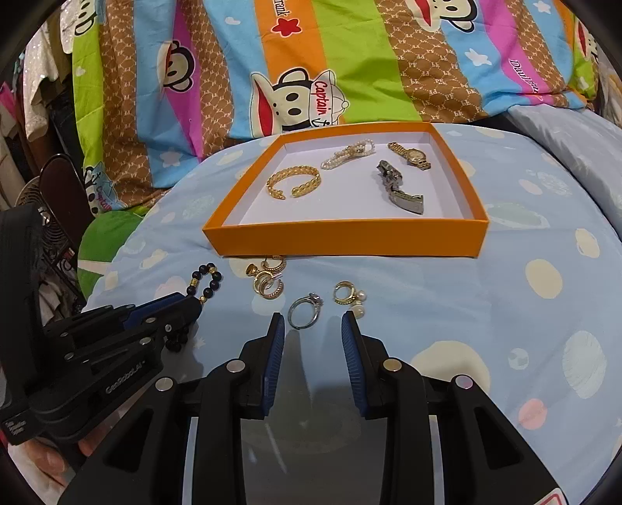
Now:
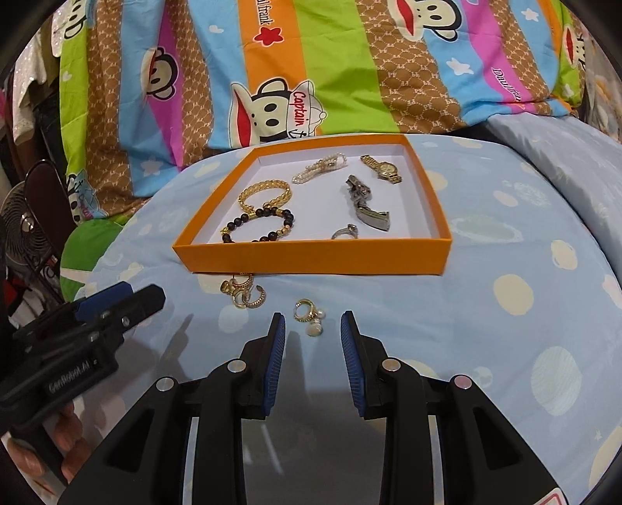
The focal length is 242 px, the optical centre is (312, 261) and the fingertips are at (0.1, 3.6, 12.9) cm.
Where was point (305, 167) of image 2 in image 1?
[334, 153]
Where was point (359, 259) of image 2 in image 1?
[398, 240]
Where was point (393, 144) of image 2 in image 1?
[420, 132]
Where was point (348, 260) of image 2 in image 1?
[388, 241]
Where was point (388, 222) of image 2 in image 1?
[423, 205]
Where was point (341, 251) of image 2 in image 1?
[382, 231]
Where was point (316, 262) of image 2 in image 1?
[355, 242]
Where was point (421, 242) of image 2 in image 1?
[460, 223]
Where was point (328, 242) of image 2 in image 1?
[367, 222]
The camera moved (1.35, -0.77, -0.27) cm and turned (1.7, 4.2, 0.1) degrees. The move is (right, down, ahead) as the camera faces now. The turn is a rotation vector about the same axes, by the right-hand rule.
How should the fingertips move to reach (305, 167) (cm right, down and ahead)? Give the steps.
In image 1: (334, 153)
Lens distortion: too large to triangulate
Estimated depth ≈ 27.1 cm
Right of the camera ≈ -0.8 cm
Down from the camera ≈ -11.1 cm
From the fingertips = (right, down, depth) - fingertips = (-0.8, -11.1, 27.1) - (0.1, 3.6, 12.9) = (-0.9, -14.7, 14.2) cm
Between the fingers? no
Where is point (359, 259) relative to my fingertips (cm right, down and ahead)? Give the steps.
In image 1: (398, 240)
Lens distortion: too large to triangulate
Estimated depth ≈ 15.0 cm
Right of the camera = (x - centre x) × depth / focal length = (359 - 312) × 15.0 / 242 = 2.9 cm
Down from the camera = (y - centre y) × depth / focal length = (259 - 261) × 15.0 / 242 = -0.1 cm
From the fingertips = (right, down, depth) - fingertips = (2.9, -0.1, 15.0) - (0.1, 3.6, 12.9) = (2.8, -3.7, 2.1) cm
Between the fingers? no
